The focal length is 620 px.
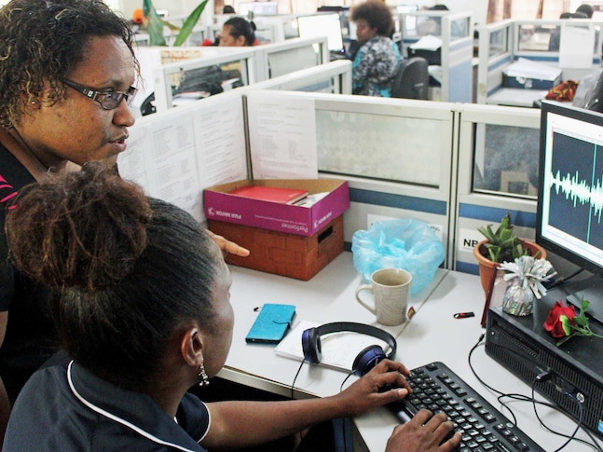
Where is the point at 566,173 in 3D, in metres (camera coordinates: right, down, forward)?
(0.53, -0.10, 1.22)

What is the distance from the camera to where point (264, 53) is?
8.11ft

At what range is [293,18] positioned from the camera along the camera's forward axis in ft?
18.7

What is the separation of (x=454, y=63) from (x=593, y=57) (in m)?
0.93

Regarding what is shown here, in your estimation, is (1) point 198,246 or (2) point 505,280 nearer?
(1) point 198,246

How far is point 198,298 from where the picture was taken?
76cm

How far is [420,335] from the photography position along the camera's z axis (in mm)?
1290

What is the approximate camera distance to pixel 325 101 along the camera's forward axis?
159 centimetres

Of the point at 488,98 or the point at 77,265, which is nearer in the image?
the point at 77,265

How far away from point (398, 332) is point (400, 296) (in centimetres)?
8

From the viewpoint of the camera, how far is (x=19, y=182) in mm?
932

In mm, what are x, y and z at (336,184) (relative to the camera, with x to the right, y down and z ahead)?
(94, -112, 1643)

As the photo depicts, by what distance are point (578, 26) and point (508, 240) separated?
308 centimetres

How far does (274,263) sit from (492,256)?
545mm

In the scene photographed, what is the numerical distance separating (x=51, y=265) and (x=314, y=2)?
7.57 metres

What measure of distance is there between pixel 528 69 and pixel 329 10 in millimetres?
2911

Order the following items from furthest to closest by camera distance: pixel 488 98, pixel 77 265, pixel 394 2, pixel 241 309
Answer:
pixel 394 2, pixel 488 98, pixel 241 309, pixel 77 265

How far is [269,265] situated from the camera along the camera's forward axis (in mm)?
1595

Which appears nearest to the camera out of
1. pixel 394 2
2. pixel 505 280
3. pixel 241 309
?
pixel 505 280

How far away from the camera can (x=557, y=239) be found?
1289 millimetres

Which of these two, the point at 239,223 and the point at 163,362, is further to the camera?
the point at 239,223

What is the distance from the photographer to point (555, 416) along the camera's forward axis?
1036mm

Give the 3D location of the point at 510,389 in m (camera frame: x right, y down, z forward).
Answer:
(0.38, 0.30, 1.11)
